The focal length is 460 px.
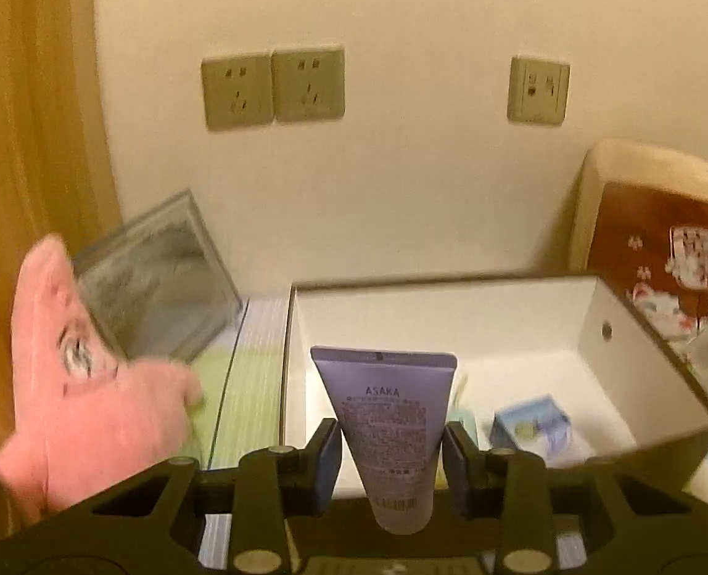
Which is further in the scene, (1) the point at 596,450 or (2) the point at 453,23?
(2) the point at 453,23

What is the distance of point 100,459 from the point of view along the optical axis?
0.268 meters

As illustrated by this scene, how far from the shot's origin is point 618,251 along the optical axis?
18.04 inches

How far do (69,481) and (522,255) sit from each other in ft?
2.074

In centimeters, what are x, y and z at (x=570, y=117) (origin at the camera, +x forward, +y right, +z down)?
(55.4, 29.2, -24.1)

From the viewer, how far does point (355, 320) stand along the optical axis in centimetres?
47.6

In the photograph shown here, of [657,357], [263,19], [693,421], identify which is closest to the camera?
[693,421]

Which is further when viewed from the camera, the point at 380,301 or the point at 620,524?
the point at 380,301

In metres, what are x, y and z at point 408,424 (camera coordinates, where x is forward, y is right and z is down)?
(0.127, 0.015, 0.039)

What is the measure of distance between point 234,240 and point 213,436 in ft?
0.892

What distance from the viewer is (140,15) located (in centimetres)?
44.2

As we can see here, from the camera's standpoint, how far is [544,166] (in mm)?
590

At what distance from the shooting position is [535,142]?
57.2cm

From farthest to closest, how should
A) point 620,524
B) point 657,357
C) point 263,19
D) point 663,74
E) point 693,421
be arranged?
1. point 663,74
2. point 263,19
3. point 657,357
4. point 693,421
5. point 620,524

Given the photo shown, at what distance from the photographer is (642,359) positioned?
38.8 centimetres

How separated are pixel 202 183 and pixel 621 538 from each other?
1.916 feet

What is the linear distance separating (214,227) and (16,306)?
0.325 m

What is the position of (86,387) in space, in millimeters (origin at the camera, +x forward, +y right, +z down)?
(292, -198, 69)

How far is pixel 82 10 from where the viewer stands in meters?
0.392

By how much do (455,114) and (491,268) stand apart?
0.239 metres

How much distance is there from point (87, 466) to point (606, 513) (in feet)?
1.028

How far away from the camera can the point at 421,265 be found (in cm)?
65.2
